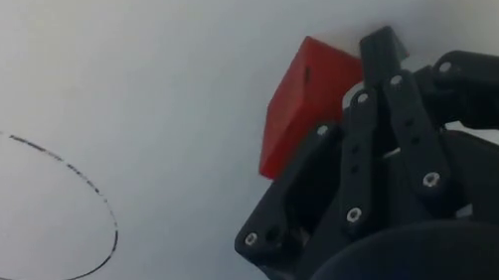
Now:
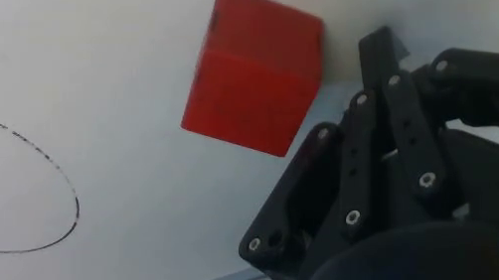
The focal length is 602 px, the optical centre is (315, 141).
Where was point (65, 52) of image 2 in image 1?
[140, 92]
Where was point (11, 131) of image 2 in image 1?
[66, 163]
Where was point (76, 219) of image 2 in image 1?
[111, 252]
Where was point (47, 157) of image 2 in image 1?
[96, 190]
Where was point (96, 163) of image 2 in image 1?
[145, 199]
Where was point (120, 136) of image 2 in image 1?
[175, 174]
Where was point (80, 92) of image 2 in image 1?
[145, 131]
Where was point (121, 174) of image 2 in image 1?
[167, 210]
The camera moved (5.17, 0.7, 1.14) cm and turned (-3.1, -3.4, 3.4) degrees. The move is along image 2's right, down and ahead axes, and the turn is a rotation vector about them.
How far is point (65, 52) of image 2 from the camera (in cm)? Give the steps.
Match in image 1: (140, 92)
Lens distortion: small
Without the rotation = (140, 92) rotated by (3.1, 3.4, -3.4) degrees = (174, 69)
Shift in x = 174 - 65 = 109 px
Pixels from centre = 174 - 315 = -141 px
Depth = (focal length * move right - pixels from centre * move ahead) / shift = (602 * 5.17 - (-141) * 1.14) / 109 = (3112.34 - (-160.74)) / 109 = 3273.08 / 109 = 30.0 cm
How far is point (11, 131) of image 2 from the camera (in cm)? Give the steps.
Match in image 1: (66, 163)
Lens distortion: small
Without the rotation = (66, 163) rotated by (3.1, 3.4, -3.4) degrees = (108, 144)
Shift in x = 108 - 11 = 97 px
Pixels from centre = 108 - 315 = -207 px
Depth = (focal length * move right - pixels from centre * move ahead) / shift = (602 * 5.17 - (-207) * 1.14) / 97 = (3112.34 - (-235.98)) / 97 = 3348.32 / 97 = 34.5 cm
